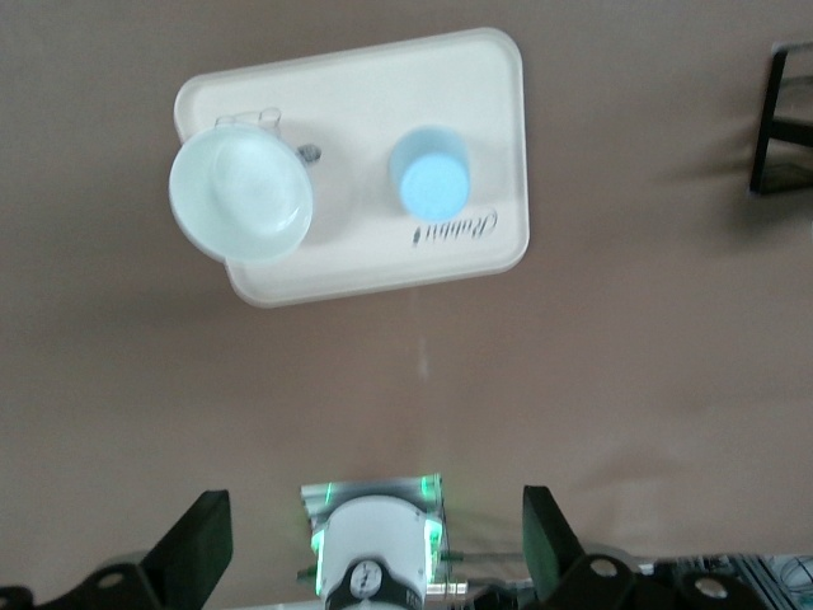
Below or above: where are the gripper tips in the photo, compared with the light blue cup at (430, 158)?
below
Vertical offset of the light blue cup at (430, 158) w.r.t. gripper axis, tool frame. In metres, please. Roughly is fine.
up 0.16
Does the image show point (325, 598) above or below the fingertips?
below
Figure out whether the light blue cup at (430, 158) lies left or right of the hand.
right
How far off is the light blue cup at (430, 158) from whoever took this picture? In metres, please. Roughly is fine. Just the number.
0.38
